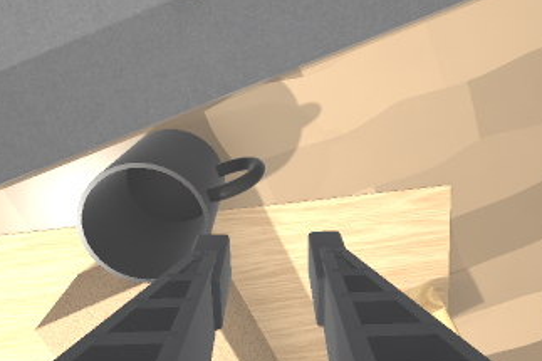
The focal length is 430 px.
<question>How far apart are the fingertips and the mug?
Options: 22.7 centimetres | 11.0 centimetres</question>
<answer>22.7 centimetres</answer>
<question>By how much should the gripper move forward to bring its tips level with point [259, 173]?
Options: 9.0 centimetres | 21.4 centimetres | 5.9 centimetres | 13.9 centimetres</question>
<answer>13.9 centimetres</answer>
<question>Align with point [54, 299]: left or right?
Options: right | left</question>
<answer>left</answer>
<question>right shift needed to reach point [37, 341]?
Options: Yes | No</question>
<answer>No</answer>
